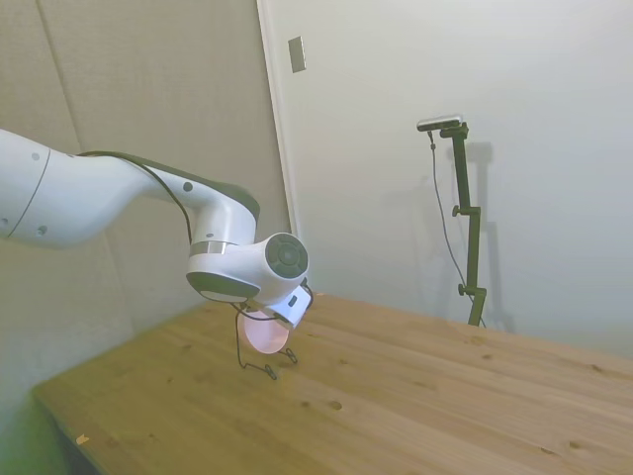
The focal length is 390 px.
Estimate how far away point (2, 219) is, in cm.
38.2
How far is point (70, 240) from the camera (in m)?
0.434
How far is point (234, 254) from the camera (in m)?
0.556
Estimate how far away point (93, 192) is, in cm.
43.5
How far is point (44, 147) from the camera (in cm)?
41.4
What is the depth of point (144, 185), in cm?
50.9
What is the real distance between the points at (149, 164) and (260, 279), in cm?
21.7
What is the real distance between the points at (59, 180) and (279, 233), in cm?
27.5
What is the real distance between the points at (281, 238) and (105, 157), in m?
0.247
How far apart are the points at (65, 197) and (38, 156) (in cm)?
4.7
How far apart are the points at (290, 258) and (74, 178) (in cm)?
28.0
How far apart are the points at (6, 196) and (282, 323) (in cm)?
48.8
